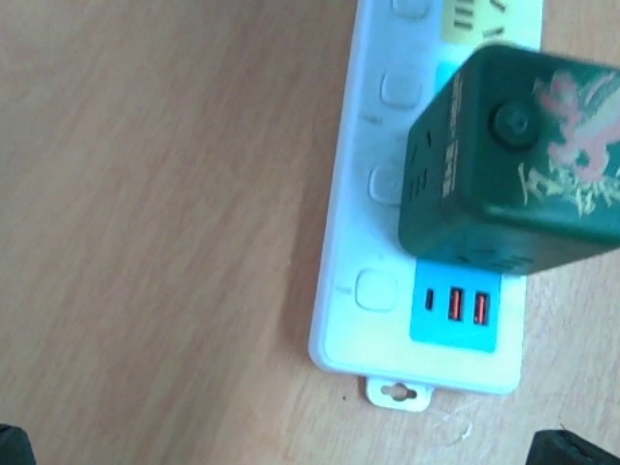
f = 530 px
> Suppose a robot drags the plug at pixel (522,155) a little to the left. Relative to the image, is that toward the centre or away from the centre?
toward the centre
> Which of the plug at pixel (522,155) or the strip at pixel (388,195) does not have the other one to its right, from the camera's view?
the plug
